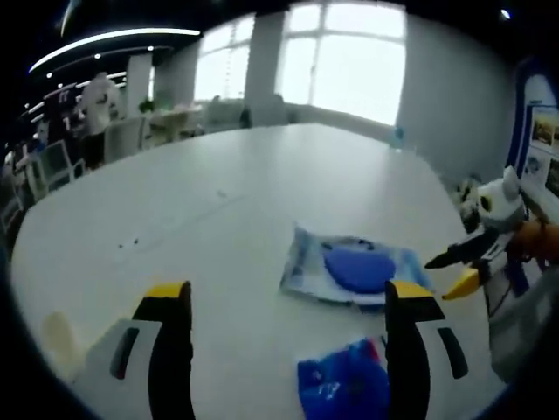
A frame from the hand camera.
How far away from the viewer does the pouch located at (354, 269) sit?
22.4 cm

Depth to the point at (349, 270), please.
22.2 cm

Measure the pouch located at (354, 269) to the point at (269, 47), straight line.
306.3 cm

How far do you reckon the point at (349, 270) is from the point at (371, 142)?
142.0 cm

